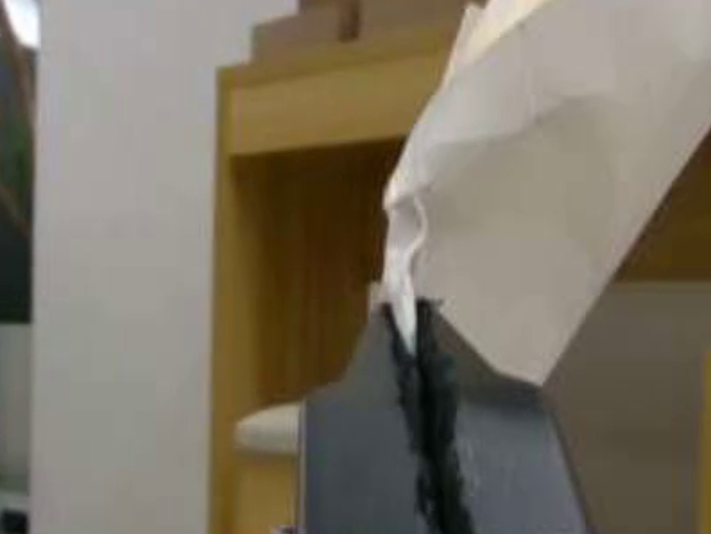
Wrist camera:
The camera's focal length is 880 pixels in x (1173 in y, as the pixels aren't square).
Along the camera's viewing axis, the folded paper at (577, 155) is 14 centimeters out.
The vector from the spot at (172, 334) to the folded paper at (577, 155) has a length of 193 centimeters.
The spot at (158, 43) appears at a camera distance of 208 centimeters.
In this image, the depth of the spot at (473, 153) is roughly 15 centimeters.
